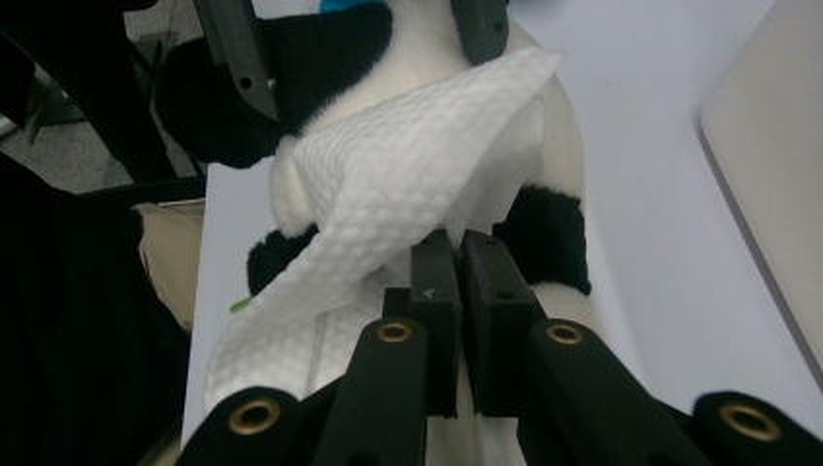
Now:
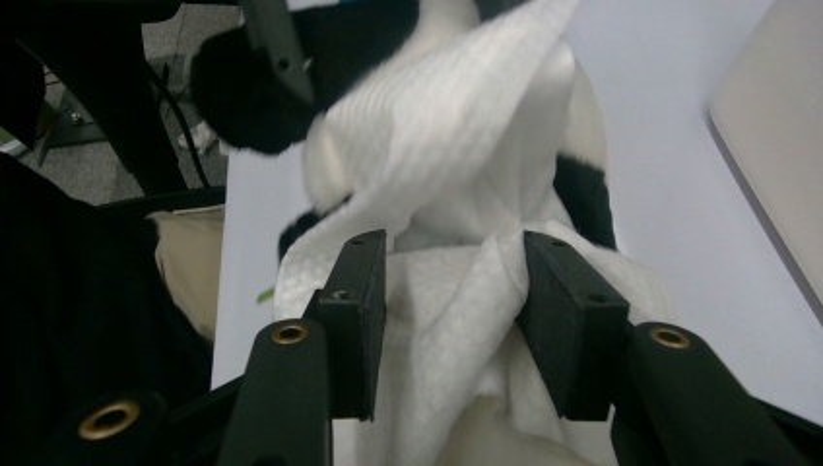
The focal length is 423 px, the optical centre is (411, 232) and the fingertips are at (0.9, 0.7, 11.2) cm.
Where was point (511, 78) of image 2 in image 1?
[473, 137]
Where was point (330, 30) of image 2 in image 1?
[300, 46]
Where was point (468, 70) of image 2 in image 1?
[431, 125]
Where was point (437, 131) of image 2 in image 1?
[388, 188]
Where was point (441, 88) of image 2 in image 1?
[400, 141]
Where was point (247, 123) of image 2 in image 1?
[215, 136]
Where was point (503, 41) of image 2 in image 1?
[473, 97]
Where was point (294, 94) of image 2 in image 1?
[259, 112]
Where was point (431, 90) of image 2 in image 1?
[390, 142]
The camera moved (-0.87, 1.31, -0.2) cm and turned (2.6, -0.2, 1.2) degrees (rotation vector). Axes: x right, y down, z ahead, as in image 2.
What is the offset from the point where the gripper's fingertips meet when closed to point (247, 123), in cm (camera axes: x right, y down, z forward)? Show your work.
Same point in image 1: (215, 136)
Lens distortion: small
Corrected for the turn = (215, 136) rotated by (-2.6, 0.2, -1.2) degrees = (217, 160)
Shift in y = 160 - 123 = 37 px
Pixels from centre = 160 - 232 = -72 px
Depth = (focal length * move down - pixels from centre * move ahead) / shift = (423 * 1.31 - (-72) * (-0.2)) / 37 = (554.13 - 14.4) / 37 = 539.73 / 37 = 14.6 cm
Right of the camera = (x - centre x) * depth / focal length = (247 - 411) * 14.6 / 423 = -5.7 cm
Down from the camera = (y - centre y) * depth / focal length = (123 - 232) * 14.6 / 423 = -3.8 cm
Offset = (right, down, depth) - fingertips = (-5.7, -3.8, 14.6) - (0.9, 0.7, 11.2) = (-6.6, -4.5, 3.4) cm
Would closing now pinch that exact spot? no
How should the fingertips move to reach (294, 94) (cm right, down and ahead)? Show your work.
Same point in image 1: (259, 112)
Lens distortion: small
Corrected for the turn = (259, 112) rotated by (-2.6, 0.2, -1.2) degrees = (260, 136)
Shift in y = 136 - 94 = 42 px
Pixels from centre = 136 - 232 = -96 px
Depth = (focal length * move down - pixels from centre * move ahead) / shift = (423 * 1.31 - (-96) * (-0.2)) / 42 = (554.13 - 19.2) / 42 = 534.93 / 42 = 12.7 cm
Right of the camera = (x - centre x) * depth / focal length = (294 - 411) * 12.7 / 423 = -3.5 cm
Down from the camera = (y - centre y) * depth / focal length = (94 - 232) * 12.7 / 423 = -4.1 cm
Offset = (right, down, depth) - fingertips = (-3.5, -4.1, 12.7) - (0.9, 0.7, 11.2) = (-4.4, -4.8, 1.5) cm
Would closing now pinch that exact spot? no
